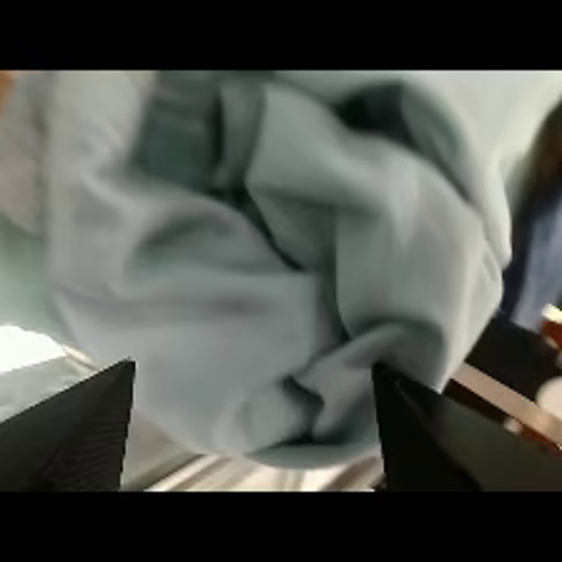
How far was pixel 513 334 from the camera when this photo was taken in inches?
23.10

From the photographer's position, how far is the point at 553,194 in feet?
1.952

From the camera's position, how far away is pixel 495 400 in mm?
478

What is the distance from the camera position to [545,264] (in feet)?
2.265

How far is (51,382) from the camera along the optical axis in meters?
0.219

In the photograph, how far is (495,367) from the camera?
544 mm
